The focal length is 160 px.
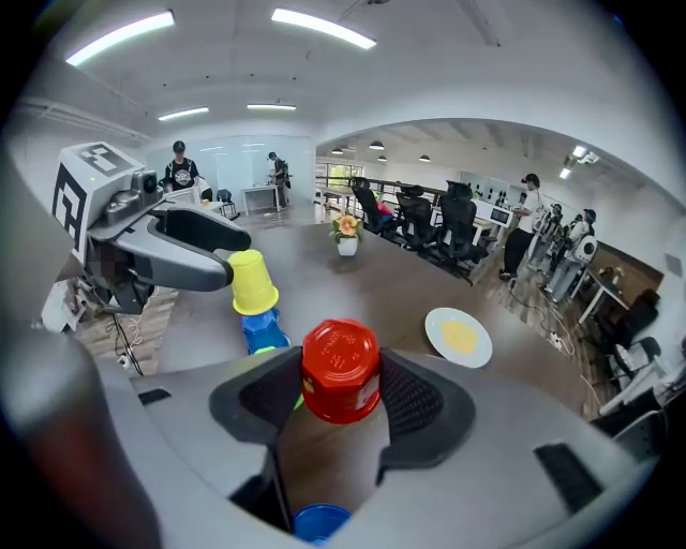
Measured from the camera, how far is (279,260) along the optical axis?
521mm

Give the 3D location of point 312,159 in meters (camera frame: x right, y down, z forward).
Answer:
(-1.028, -3.640, 4.547)

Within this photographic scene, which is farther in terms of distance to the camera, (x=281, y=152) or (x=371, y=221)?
(x=281, y=152)

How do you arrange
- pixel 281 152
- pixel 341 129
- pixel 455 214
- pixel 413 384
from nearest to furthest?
pixel 413 384, pixel 455 214, pixel 341 129, pixel 281 152

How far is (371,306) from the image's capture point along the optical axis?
0.363 meters

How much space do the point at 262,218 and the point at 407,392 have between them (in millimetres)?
4579

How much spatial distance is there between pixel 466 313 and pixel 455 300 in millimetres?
50

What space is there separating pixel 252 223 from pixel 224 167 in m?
2.155

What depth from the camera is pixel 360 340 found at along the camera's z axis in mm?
92

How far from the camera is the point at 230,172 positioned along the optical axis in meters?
3.628

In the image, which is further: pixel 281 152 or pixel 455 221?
pixel 281 152

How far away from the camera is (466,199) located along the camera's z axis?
1.213 metres

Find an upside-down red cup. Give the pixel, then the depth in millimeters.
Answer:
(341, 370), 80 millimeters

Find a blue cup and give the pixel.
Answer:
(319, 523)

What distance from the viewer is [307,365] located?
0.082 m

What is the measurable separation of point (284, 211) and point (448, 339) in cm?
487.2

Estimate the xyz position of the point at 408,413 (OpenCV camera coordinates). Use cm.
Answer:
(3.2, 7.0, 6.1)

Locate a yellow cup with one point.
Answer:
[253,281]

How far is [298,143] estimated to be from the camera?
13.536 ft

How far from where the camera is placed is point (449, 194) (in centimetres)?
137.1
